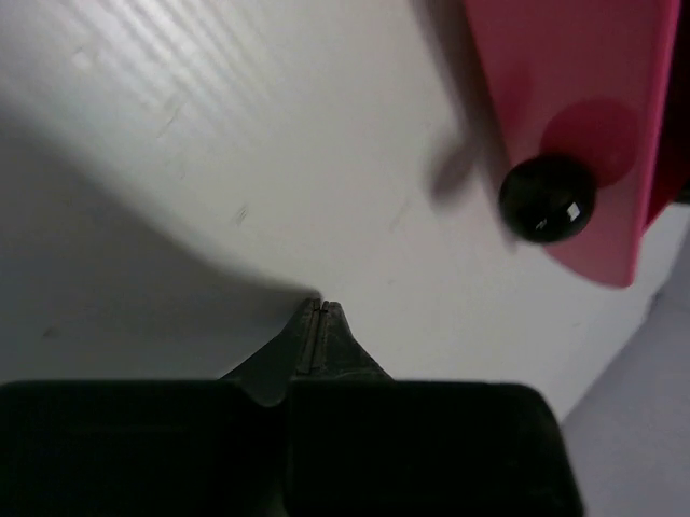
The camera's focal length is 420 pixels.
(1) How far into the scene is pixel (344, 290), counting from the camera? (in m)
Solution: Approximately 0.162 m.
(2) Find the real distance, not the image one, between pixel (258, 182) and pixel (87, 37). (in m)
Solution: Approximately 0.050 m.
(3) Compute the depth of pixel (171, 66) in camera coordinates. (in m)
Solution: Approximately 0.089 m.
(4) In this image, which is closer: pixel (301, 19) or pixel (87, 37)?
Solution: Pixel (87, 37).
